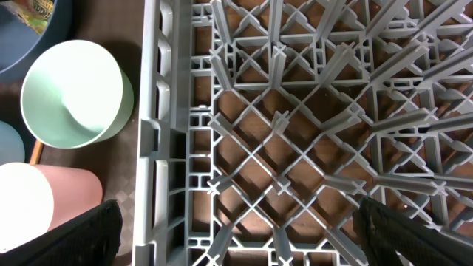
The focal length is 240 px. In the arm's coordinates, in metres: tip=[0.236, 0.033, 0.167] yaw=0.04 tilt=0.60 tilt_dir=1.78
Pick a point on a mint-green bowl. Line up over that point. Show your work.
Mint-green bowl: pixel (70, 93)
Where the gripper would land: (252, 188)
Offset right in the picture ~ -0.226 m
Offset up in the picture ~ 0.112 m
Picture right, in the arm's axes = (cos(yaw), sin(yaw)) = (cos(0.04), sin(0.04)) = (0.999, 0.040)
Picture up, in the arm's axes = (-sin(yaw), cos(yaw)) = (-0.040, 0.999)
Move = offset right * picture right + offset up * picture up = -0.226 * (0.999, 0.040) + 0.112 * (-0.040, 0.999) = (-0.230, 0.103) m
New position = tip + move = (0.236, 0.033) + (-0.230, 0.103) = (0.006, 0.136) m
Distance to move = sqrt((-0.230)**2 + 0.103**2) = 0.252 m
Already lined up (within 0.02 m)? 0.252 >= 0.02, so no
